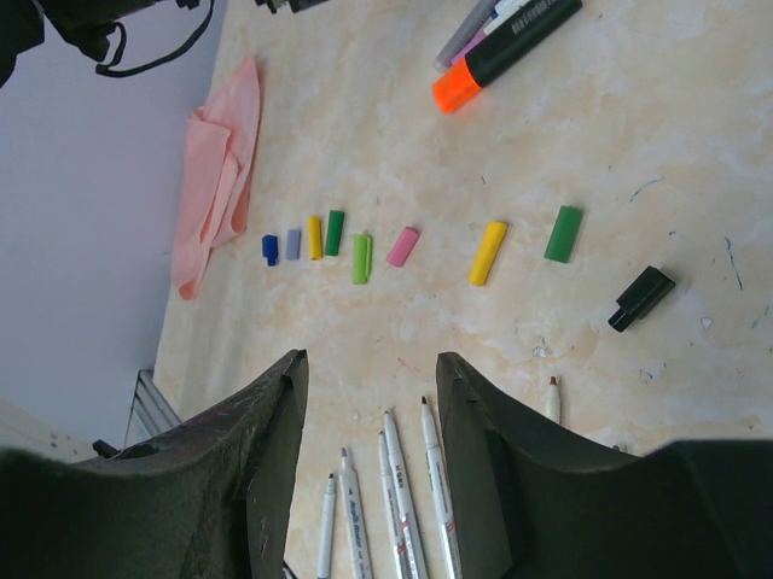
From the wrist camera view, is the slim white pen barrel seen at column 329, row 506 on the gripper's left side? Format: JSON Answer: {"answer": true}
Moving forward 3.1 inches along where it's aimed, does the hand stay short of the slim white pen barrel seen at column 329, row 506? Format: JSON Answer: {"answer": false}
